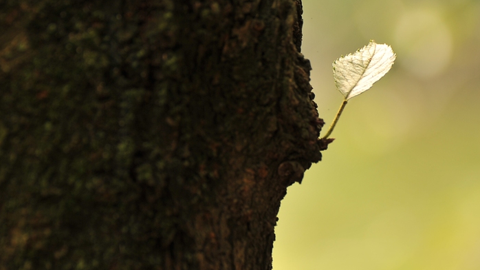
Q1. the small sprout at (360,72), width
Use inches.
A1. 0.7 inches or so.

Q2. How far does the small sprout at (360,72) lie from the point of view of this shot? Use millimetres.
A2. About 324 millimetres.

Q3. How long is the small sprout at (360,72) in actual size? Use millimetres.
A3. around 47 millimetres

